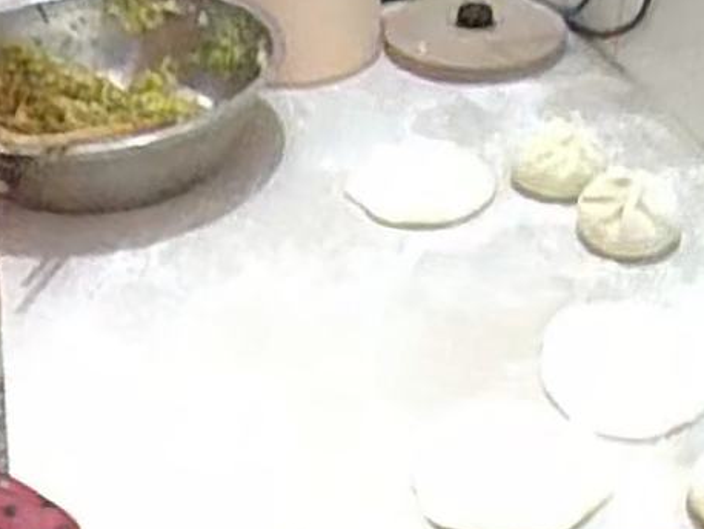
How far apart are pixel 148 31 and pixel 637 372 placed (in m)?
0.514

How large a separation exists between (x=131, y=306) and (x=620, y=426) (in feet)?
1.032

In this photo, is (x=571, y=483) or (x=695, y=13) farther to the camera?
(x=695, y=13)

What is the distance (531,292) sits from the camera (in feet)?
2.418

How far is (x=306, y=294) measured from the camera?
74.7cm

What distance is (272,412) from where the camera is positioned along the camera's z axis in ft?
2.226

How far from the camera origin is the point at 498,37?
102.4 cm

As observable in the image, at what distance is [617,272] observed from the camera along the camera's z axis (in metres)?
0.754

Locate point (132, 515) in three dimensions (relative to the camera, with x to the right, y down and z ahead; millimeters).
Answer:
(-129, 148, 674)

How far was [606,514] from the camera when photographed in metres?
0.576

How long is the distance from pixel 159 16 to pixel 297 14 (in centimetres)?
16.9

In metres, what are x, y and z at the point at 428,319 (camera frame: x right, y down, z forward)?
(0.048, 0.034, 0.725)

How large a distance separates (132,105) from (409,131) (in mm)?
225

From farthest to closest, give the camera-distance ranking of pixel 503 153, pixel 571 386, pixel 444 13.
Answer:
pixel 444 13
pixel 503 153
pixel 571 386

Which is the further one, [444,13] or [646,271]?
[444,13]

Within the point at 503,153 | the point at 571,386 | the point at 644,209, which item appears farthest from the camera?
the point at 503,153

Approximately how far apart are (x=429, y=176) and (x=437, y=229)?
72 millimetres

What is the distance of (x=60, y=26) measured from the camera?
95.3cm

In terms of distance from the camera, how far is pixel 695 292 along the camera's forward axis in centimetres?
73.4

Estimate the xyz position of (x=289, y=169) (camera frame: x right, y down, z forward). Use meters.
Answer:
(-0.047, -0.071, 0.881)

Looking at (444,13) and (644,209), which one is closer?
(644,209)

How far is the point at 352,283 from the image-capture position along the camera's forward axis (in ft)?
2.486

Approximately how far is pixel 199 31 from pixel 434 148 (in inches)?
8.48
